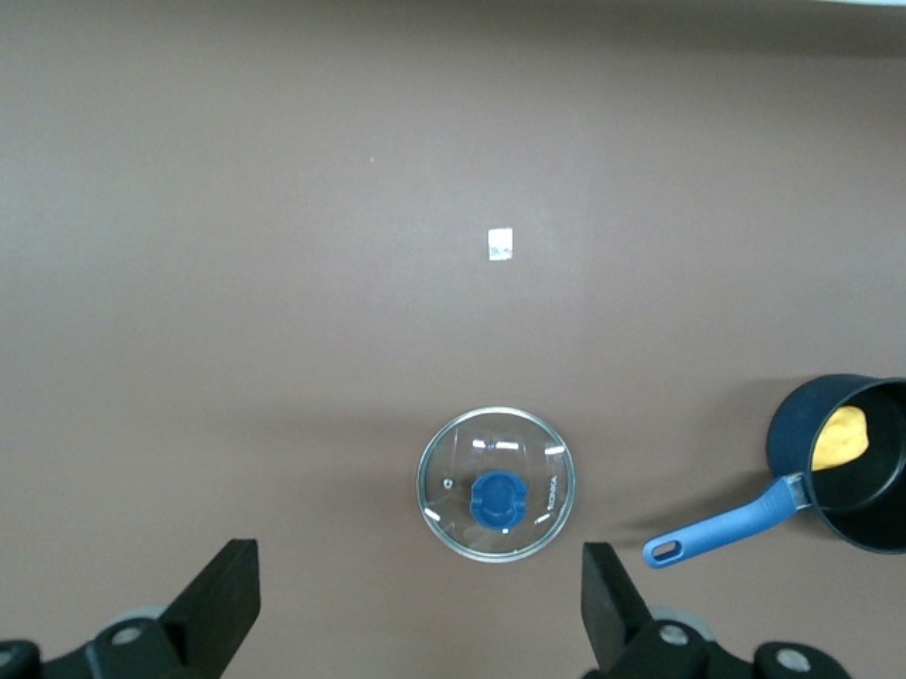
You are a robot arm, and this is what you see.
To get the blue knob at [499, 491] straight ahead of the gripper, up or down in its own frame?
down
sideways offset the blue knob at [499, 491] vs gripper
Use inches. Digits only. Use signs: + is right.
2.0
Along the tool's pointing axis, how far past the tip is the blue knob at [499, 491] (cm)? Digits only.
37.6
